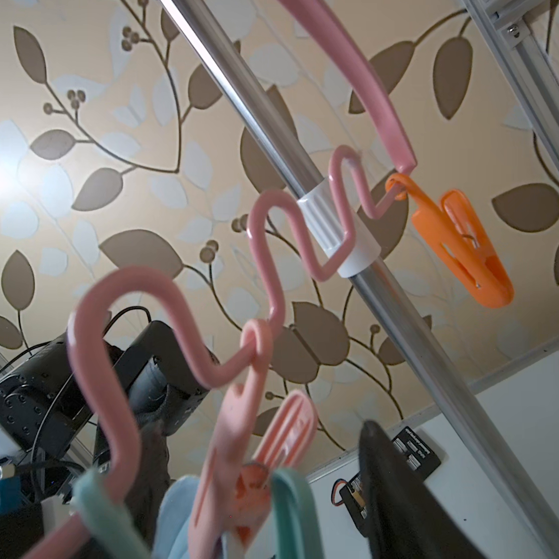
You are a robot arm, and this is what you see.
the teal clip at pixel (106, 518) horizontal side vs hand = left
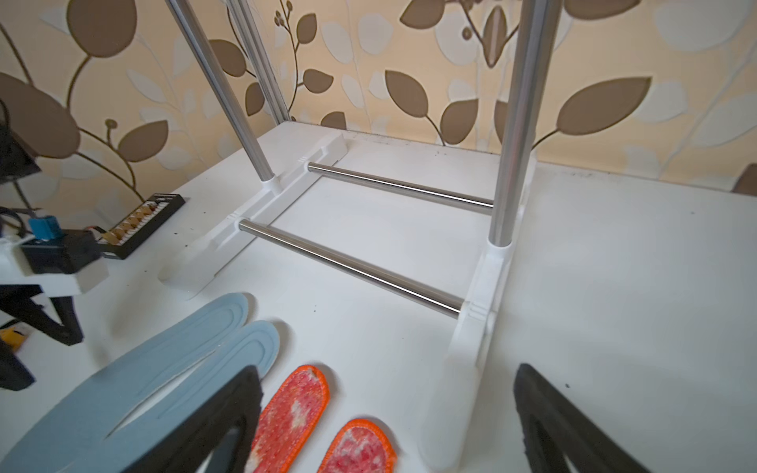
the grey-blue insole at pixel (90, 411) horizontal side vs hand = left
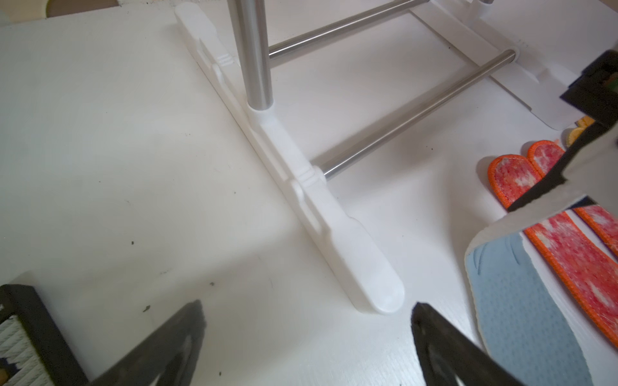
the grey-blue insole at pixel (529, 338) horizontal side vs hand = right
